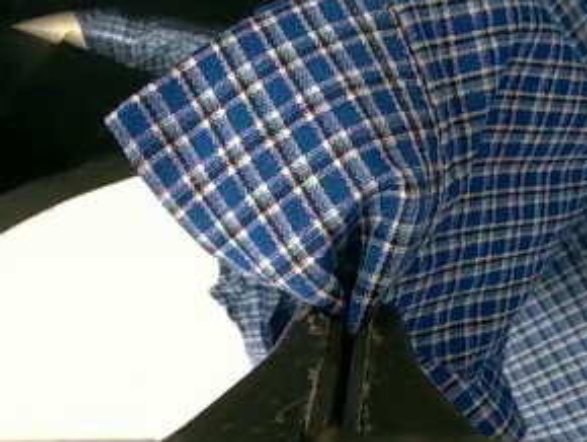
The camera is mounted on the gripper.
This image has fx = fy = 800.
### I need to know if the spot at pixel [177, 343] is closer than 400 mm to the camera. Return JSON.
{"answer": false}

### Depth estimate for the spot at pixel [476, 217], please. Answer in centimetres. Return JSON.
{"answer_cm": 15.9}

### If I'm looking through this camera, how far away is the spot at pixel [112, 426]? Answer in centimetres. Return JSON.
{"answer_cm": 63.8}

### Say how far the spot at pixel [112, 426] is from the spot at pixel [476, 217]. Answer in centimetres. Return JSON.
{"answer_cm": 53.6}

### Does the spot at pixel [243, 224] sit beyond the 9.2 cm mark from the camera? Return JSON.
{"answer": true}

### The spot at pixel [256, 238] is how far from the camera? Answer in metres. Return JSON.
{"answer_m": 0.129}

